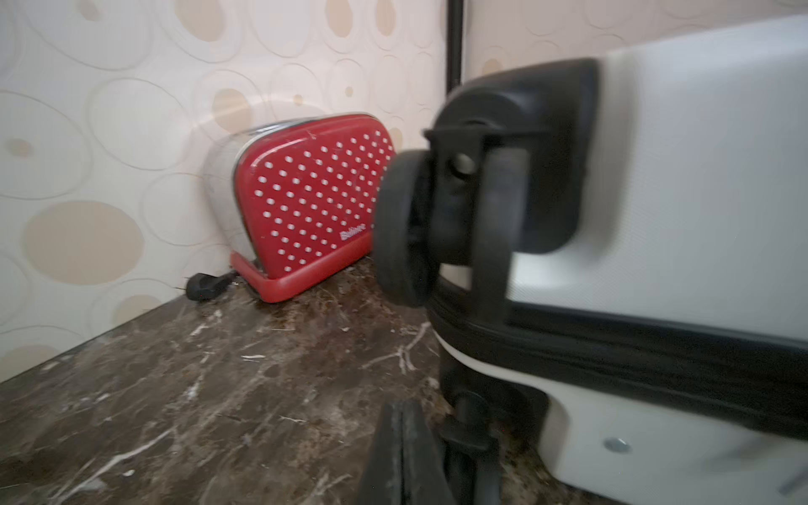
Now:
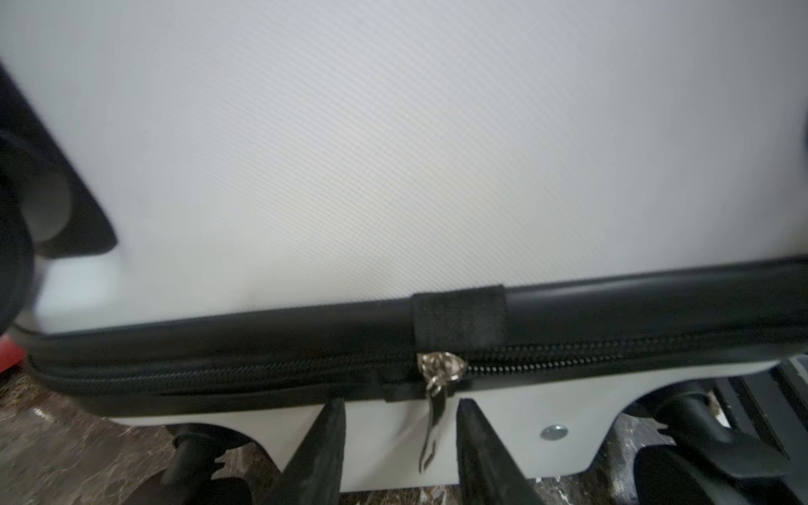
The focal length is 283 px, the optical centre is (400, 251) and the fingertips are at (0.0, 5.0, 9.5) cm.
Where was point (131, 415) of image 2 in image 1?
[481, 359]
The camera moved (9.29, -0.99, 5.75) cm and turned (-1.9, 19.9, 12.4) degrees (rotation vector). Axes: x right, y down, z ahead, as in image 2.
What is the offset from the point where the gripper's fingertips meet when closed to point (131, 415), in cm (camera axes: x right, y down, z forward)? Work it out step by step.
In image 1: (481, 359)
Lens distortion: small
With the camera's turn undone = (481, 359) rotated by (1.9, -19.9, -12.4) degrees = (400, 335)
Parallax in x = 400 − 131 = 269 px
Pixels from centre = 400 − 400 = 0 px
Depth = (focal length × move right − pixels from centre × move ahead) / parallax = (283 × 9.29 − 0 × 5.75) / 269 = (2629.07 − 0) / 269 = 2629.07 / 269 = 9.8 cm
Right of the camera ≈ -9.3 cm
Down from the camera ≈ 5.3 cm
Offset = (right, down, depth) − fingertips = (-9.3, 5.3, 9.8) − (0.0, 5.0, 9.5) = (-9.3, 0.3, 0.3) cm
Would closing now pinch that exact spot? no
